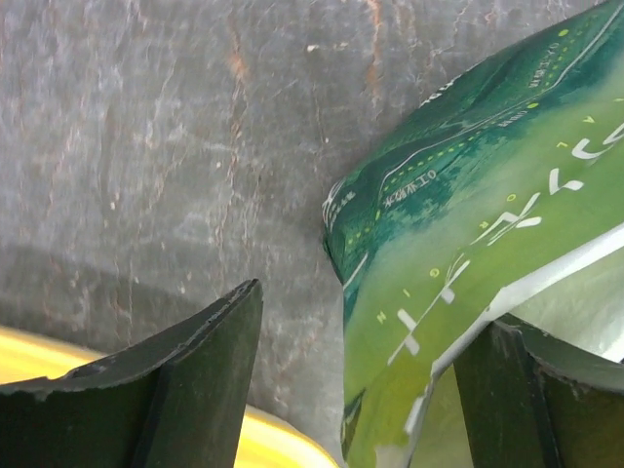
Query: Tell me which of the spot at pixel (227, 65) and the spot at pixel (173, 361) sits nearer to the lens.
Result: That's the spot at pixel (173, 361).
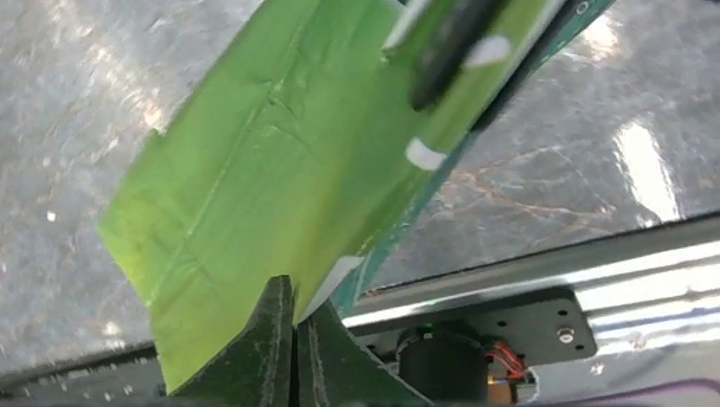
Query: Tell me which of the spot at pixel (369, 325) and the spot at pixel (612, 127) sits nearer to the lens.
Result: That's the spot at pixel (612, 127).
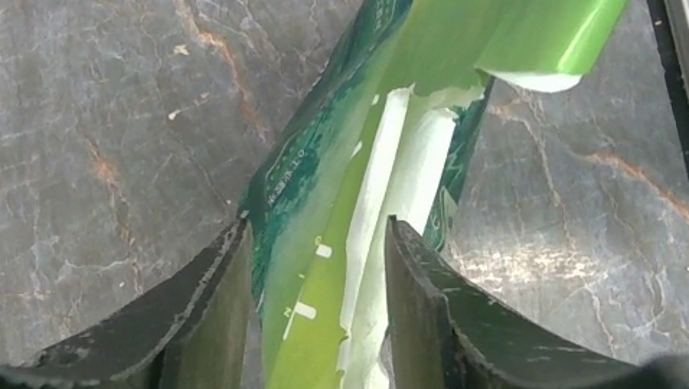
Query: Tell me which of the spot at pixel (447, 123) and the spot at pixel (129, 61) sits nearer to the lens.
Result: That's the spot at pixel (447, 123).
